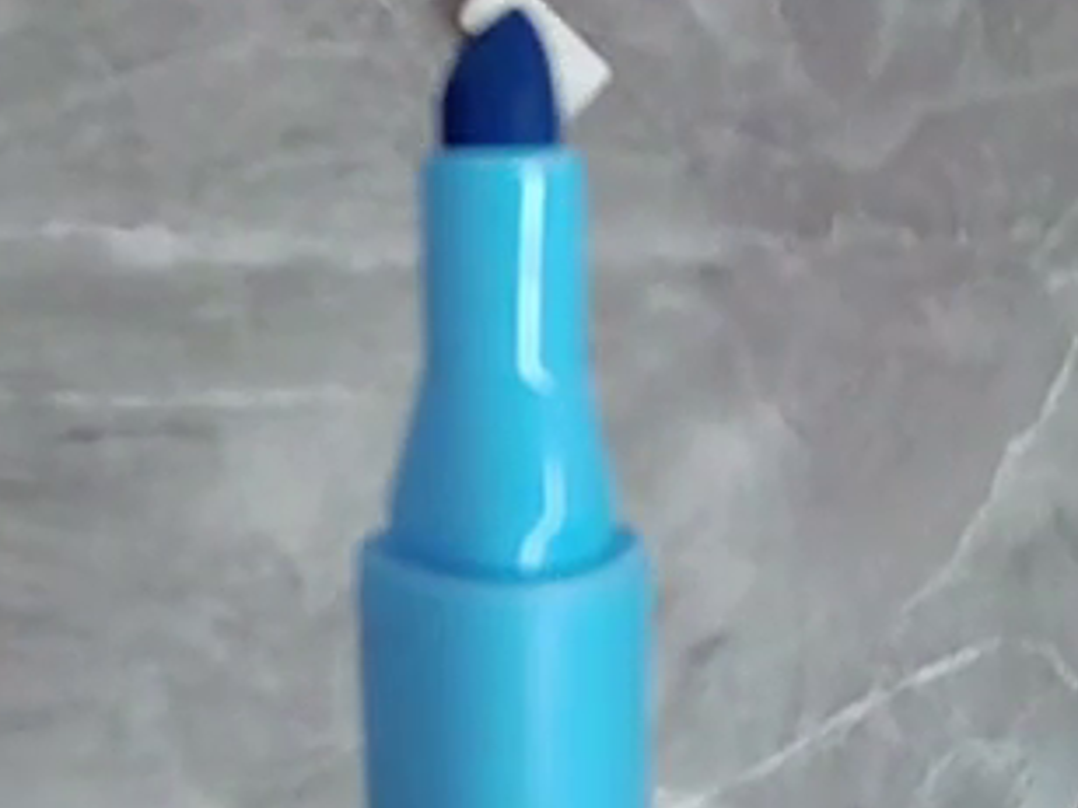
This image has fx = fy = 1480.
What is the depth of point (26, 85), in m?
0.260
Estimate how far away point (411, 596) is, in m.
0.067
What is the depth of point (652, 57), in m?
0.321
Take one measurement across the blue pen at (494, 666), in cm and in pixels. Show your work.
True size ≈ 1.4 cm
Endpoints: (362, 666), (645, 666)
Apparent size = 645 − 362 = 283 px
